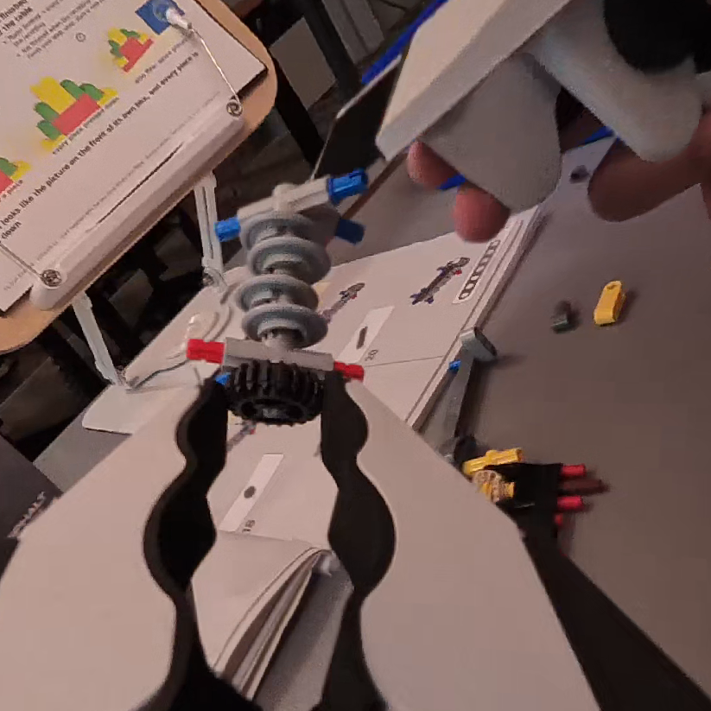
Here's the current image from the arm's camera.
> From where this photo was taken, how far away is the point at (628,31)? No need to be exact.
17 centimeters
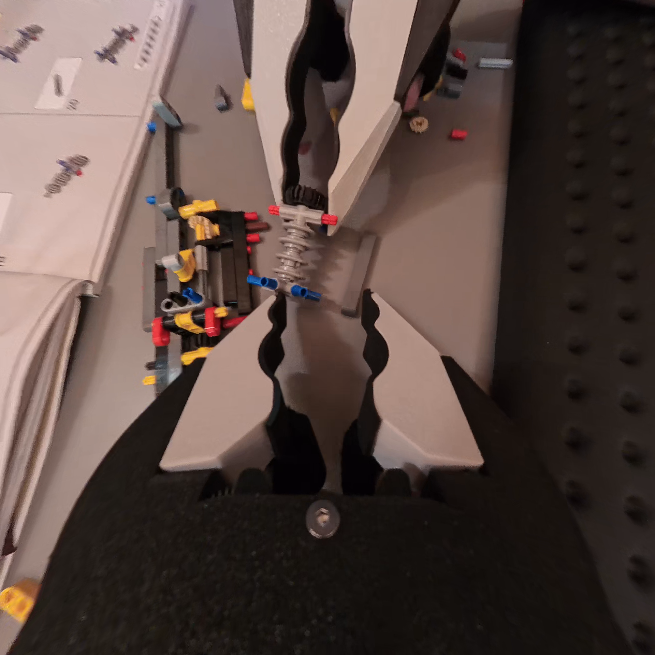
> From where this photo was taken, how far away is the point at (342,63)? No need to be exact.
16 centimeters
